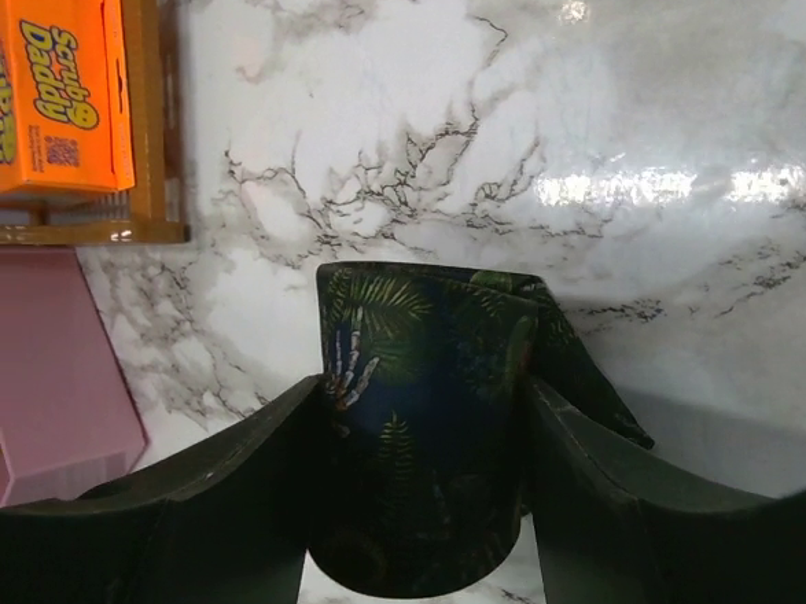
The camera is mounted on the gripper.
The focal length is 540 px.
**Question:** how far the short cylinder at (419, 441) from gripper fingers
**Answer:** I'd put it at 3.3 cm.

